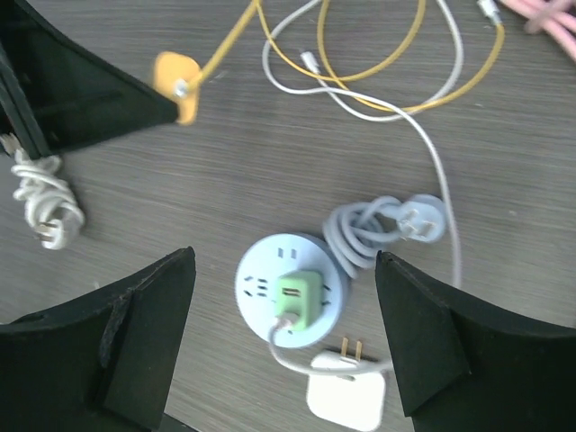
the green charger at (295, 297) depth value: 26 cm
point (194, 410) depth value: 37 cm
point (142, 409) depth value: 10 cm
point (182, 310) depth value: 13 cm
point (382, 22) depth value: 32 cm
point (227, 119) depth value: 37 cm
